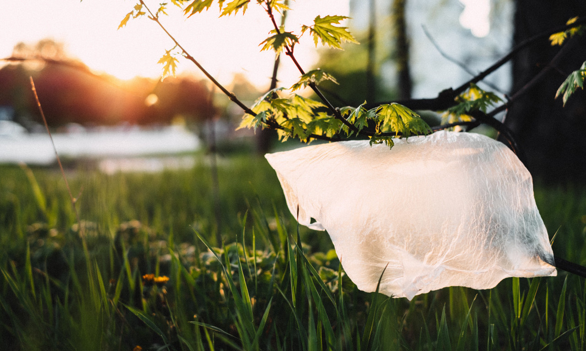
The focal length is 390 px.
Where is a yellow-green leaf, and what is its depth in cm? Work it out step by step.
Pixel: (312, 79)
Opposite edges: (289, 87), (332, 75)
Span in the image = √((332 − 289)² + (87 − 75)²) = 45 px
Real span ≈ 4.8 cm
Distance from the camera = focal length × real span / span in the image = 390 × 4.8 / 45 = 41.6 cm
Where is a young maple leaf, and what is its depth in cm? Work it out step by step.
Pixel: (329, 31)
Opposite edges: (303, 25), (357, 41)
Span in the image = √((357 − 303)² + (41 − 25)²) = 56 px
Real span ≈ 6.1 cm
Distance from the camera = focal length × real span / span in the image = 390 × 6.1 / 56 = 42.5 cm
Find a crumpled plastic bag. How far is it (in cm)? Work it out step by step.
Pixel: (420, 210)
Opposite edges: (282, 185), (546, 236)
Span in the image = √((546 − 282)² + (236 − 185)²) = 269 px
Real span ≈ 30.0 cm
Distance from the camera = focal length × real span / span in the image = 390 × 30.0 / 269 = 43.5 cm
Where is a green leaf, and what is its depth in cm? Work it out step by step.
Pixel: (399, 121)
Opposite edges: (377, 116), (431, 129)
Span in the image = √((431 − 377)² + (129 − 116)²) = 56 px
Real span ≈ 6.2 cm
Distance from the camera = focal length × real span / span in the image = 390 × 6.2 / 56 = 43.2 cm
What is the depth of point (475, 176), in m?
0.429
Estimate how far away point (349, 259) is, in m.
0.437
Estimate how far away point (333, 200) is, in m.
0.449
